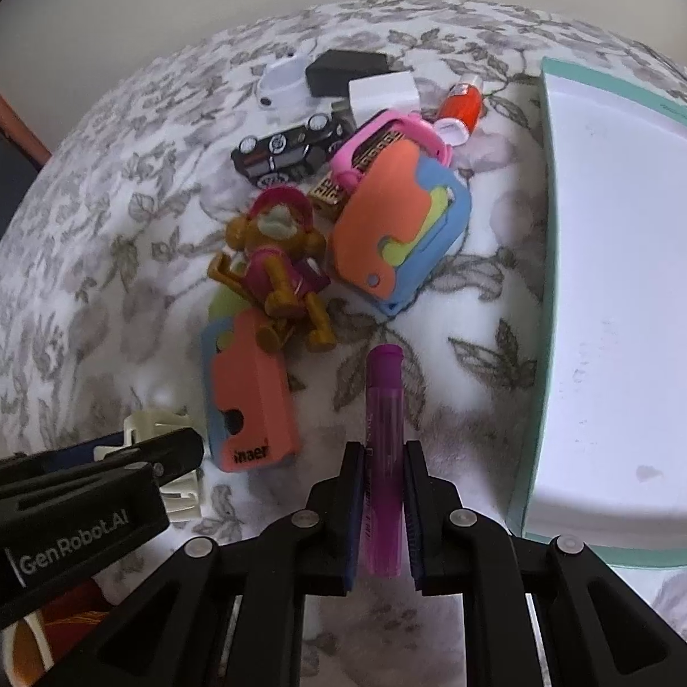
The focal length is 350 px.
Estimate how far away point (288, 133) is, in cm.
16.3
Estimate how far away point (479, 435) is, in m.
0.14
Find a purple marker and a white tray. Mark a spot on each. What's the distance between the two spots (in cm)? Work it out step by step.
Purple marker: at (384, 460), depth ≈ 10.9 cm
White tray: at (665, 339), depth ≈ 12.5 cm
Offset in the image plane ≈ 14.2 cm
Depth offset = 12.5 − 10.9 = 1.6 cm
Distance = √(offset in the image plane² + depth offset²) = √(14.2² + 1.6²) = 14.3 cm
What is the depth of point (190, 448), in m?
0.13
